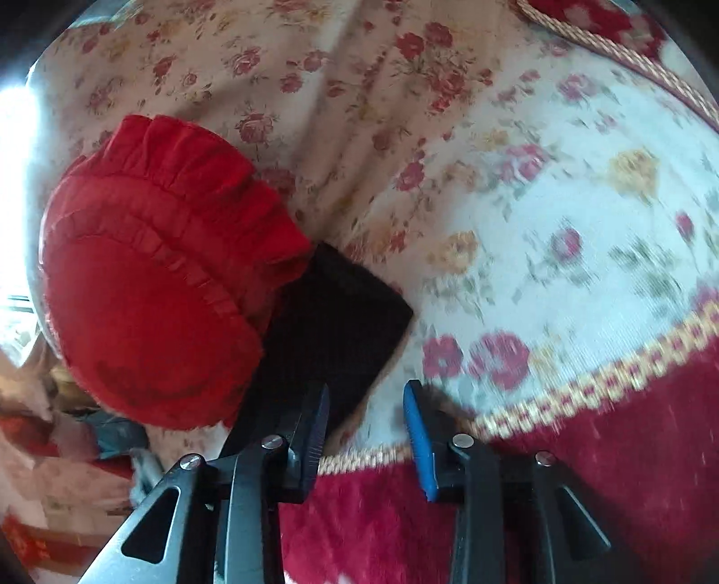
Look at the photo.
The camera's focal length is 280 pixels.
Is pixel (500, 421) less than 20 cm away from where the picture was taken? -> yep
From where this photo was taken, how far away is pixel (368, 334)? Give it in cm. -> 15.2
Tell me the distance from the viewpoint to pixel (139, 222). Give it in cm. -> 12.7
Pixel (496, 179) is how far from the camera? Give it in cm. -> 11.4
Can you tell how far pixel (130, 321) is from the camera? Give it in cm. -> 15.9
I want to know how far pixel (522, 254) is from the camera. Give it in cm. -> 9.9
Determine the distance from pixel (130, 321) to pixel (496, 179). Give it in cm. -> 26.0
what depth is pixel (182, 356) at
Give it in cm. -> 19.7
